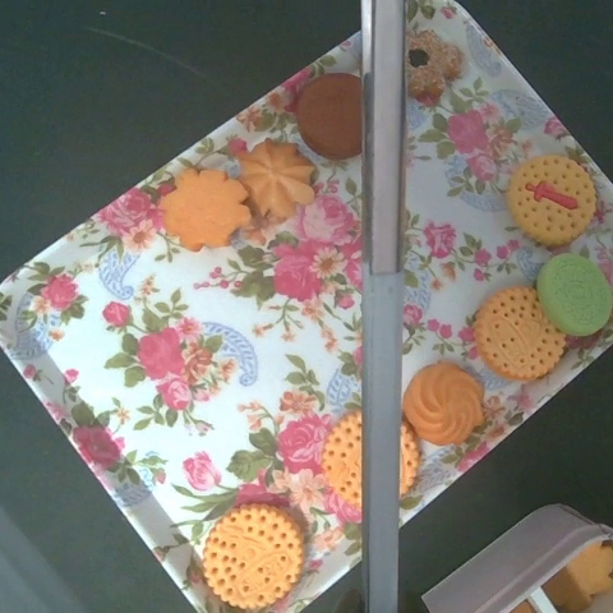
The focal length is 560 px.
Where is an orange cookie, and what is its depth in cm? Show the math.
Location: (252, 558)
Opposite edges: (203, 556), (303, 556)
Apparent span = 303 − 203 = 100 px
Actual span ≈ 4.7 cm
Depth = focal length × actual span ÷ apparent span = 560 × 4.7 ÷ 100 = 26.3 cm
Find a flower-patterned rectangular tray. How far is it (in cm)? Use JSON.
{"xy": [184, 351], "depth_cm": 28.1}
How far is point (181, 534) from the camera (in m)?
0.269
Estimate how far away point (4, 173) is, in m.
0.288
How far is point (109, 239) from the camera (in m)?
0.284
